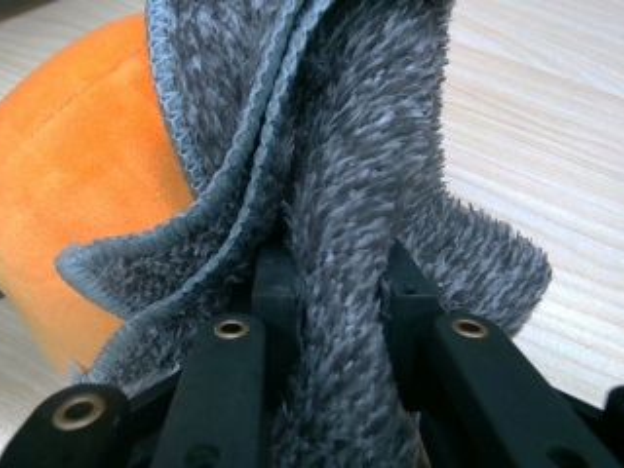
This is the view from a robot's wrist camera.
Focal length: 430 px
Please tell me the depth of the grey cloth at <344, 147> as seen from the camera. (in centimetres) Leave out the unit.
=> 8.3
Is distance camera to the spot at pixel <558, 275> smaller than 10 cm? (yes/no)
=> No
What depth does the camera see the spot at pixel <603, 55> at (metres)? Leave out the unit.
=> 0.290
